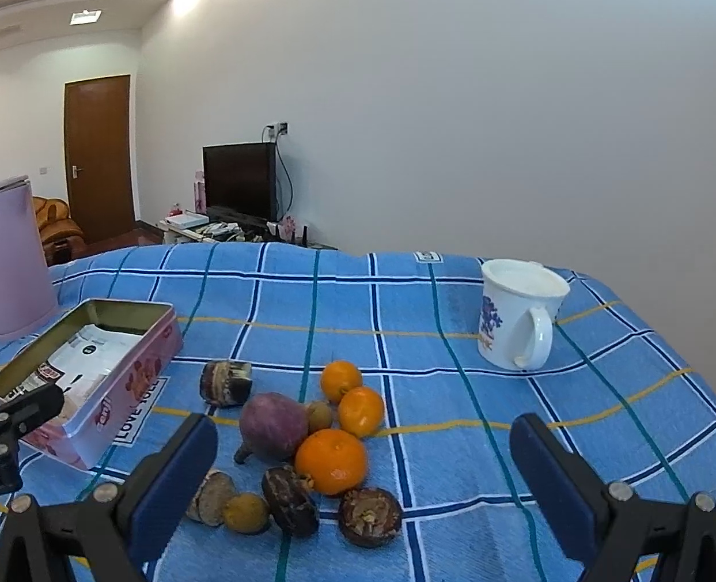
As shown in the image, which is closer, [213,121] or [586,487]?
[586,487]

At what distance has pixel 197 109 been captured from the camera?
236.2 centimetres

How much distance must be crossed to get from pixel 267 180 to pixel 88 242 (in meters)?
3.274

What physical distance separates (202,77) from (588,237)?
2786mm

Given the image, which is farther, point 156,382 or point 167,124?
point 167,124

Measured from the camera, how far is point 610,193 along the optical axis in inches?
36.99

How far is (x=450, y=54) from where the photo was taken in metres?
1.138

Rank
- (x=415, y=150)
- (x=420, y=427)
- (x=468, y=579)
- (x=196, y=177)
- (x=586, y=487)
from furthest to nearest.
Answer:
(x=196, y=177) > (x=415, y=150) > (x=420, y=427) > (x=468, y=579) > (x=586, y=487)

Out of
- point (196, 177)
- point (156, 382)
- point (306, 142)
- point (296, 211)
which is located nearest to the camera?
point (156, 382)

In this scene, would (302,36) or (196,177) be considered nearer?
(302,36)

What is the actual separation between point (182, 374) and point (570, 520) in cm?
34.4

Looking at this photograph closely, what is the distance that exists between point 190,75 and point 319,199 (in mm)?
1879

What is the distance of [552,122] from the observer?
39.18 inches

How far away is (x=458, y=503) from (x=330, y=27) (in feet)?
6.350

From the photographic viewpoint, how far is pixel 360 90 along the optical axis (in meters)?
1.450

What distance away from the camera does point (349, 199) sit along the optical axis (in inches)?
65.88

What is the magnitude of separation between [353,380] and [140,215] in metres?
4.619

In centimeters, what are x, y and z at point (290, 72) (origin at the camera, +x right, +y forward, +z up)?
(-37.7, 167.3, 121.9)

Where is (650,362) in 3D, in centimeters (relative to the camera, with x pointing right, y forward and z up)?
(30.7, 27.1, -6.8)

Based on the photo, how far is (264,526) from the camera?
0.173m

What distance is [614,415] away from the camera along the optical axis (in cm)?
25.2

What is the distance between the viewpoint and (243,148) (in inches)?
73.44

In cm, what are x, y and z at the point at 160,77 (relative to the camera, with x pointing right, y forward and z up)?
(-198.5, 269.2, 220.6)
